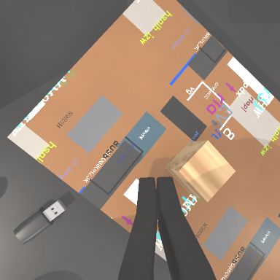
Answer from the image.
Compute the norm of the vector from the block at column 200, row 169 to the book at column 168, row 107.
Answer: 44 millimeters.
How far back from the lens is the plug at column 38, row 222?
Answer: 150 millimeters.
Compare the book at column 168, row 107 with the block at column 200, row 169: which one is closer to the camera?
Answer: The block.
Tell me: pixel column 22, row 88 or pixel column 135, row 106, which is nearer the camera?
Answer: Pixel column 135, row 106.
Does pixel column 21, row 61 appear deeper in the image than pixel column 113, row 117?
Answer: Yes.
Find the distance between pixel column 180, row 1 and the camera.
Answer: 186 millimeters.
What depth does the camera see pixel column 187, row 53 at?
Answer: 147 millimeters.
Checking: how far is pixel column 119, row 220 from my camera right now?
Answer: 136 millimeters.
